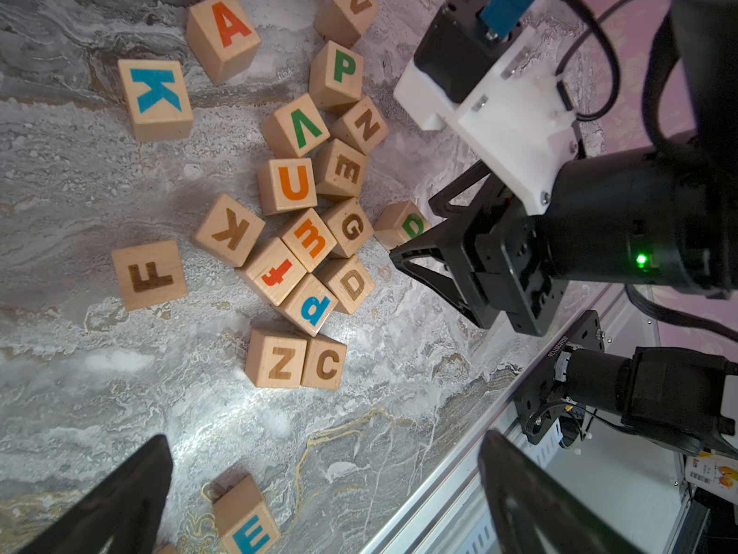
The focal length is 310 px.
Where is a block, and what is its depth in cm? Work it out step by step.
Pixel: (229, 231)
Opposite edges: (215, 256), (244, 207)
Apparent size = √((244 − 215)² + (256 − 207)²) = 57 px
Real size ≈ 3.2 cm
Distance from the camera = focal length × real size ÷ apparent size = 310 × 3.2 ÷ 57 = 17.4 cm
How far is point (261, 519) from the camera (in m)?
0.19
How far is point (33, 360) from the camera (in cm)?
16.4
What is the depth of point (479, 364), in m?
0.34
